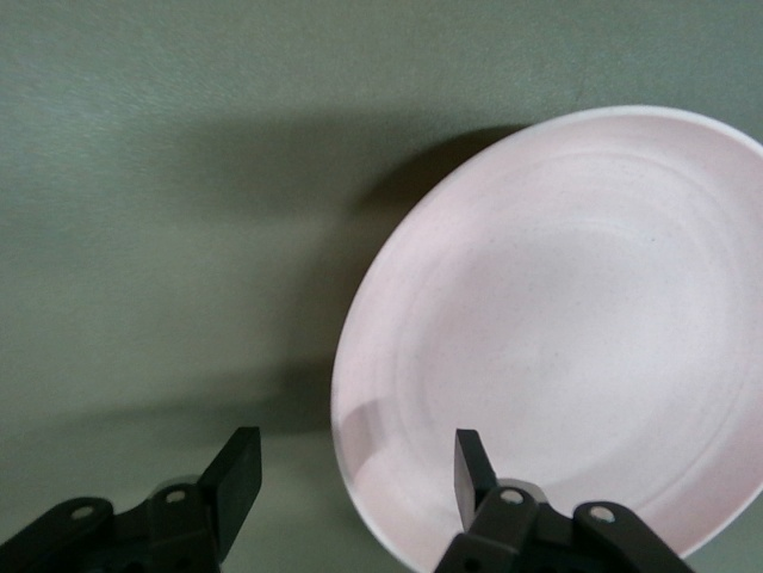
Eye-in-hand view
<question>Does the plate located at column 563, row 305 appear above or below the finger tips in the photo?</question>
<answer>above</answer>
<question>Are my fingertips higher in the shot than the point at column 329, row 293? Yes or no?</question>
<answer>no</answer>
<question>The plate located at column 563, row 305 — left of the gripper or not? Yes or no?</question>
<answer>no</answer>
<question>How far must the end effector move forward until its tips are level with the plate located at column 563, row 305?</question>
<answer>21 mm</answer>
